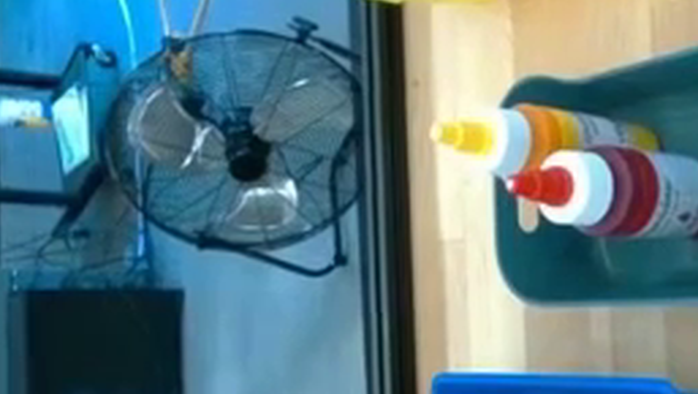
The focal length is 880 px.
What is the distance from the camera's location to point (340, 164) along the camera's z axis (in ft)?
6.517

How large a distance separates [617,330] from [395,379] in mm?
174

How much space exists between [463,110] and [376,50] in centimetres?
8.4

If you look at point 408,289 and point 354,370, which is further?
point 354,370

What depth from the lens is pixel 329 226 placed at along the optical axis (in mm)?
2195

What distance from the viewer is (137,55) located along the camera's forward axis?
130.40 inches

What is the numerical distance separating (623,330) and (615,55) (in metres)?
0.136

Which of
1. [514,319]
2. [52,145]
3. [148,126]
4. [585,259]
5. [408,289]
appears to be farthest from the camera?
[52,145]

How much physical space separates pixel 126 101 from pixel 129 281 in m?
1.462

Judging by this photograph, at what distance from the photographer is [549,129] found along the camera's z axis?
36.0cm

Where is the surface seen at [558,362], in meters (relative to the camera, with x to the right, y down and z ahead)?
(0.110, 0.087, 0.447)

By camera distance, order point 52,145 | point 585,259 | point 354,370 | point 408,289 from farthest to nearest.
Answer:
point 52,145 > point 354,370 > point 408,289 > point 585,259

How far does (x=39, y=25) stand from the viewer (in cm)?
422.6

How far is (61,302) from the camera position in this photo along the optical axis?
2810 mm

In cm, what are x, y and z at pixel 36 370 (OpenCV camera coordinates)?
(-92.2, 52.6, 271.9)

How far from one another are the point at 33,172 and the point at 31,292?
1.061 metres

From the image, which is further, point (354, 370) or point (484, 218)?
point (354, 370)

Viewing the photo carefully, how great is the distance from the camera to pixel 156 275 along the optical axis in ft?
10.446

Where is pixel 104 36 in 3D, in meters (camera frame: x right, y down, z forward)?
(-0.907, -0.595, 3.552)

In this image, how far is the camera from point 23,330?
9.008 ft

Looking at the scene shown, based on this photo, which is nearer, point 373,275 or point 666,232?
point 666,232

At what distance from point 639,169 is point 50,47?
4.075 m

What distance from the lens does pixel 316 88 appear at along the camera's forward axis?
6.034 feet
